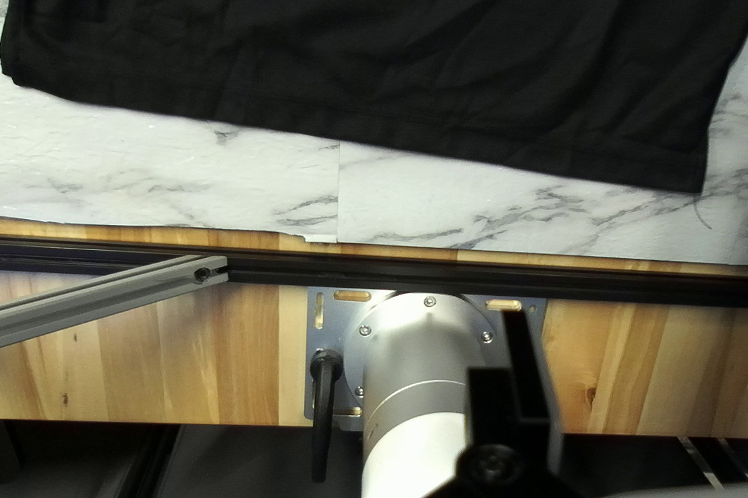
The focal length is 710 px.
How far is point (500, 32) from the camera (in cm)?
46.4
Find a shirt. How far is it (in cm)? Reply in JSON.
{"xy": [384, 50], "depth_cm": 46.4}
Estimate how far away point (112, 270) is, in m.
0.510
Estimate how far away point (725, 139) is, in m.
0.514
